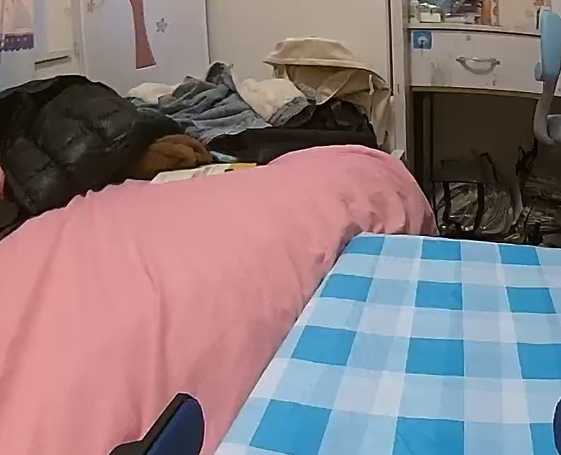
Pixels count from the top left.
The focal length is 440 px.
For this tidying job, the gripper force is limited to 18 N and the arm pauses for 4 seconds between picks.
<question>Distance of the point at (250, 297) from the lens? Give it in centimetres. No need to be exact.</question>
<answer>48cm</answer>
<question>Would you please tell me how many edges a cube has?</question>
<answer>A cube has twelve edges.</answer>
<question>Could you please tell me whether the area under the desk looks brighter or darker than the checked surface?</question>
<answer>The area under the desk looks darker than the checked surface.</answer>
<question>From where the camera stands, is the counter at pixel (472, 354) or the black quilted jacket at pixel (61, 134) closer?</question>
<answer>The counter</answer>
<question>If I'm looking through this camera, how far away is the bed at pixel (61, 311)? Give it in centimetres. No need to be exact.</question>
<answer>45cm</answer>
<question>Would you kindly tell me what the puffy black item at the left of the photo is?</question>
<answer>It is a black padded jacket.</answer>
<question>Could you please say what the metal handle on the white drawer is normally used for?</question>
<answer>Pulling the drawer open</answer>
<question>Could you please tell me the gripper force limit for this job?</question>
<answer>The gripper force is limited to 18 N.</answer>
